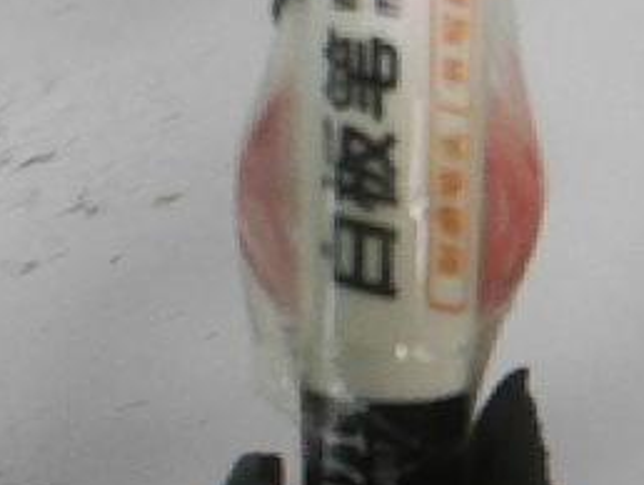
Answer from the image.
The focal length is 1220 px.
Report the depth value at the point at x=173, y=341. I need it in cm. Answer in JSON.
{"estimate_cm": 32.0}
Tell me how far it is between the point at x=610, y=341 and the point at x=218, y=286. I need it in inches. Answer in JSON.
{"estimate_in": 4.5}
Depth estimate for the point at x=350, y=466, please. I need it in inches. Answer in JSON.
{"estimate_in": 4.1}
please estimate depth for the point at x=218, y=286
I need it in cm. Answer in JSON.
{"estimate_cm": 30.9}
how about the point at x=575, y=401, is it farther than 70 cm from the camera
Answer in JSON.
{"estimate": false}
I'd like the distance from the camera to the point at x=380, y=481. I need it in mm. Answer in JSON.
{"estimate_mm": 104}
